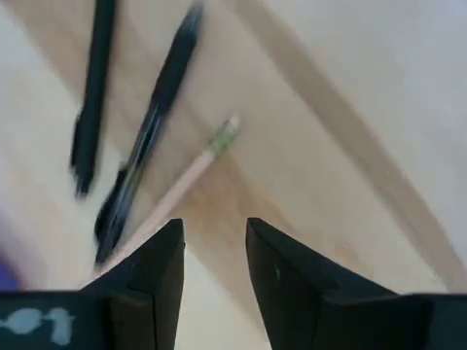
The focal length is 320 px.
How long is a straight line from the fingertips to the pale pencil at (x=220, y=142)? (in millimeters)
62 millimetres

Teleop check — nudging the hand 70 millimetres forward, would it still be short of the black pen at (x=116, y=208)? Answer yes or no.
no

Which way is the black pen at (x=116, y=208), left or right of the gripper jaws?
left

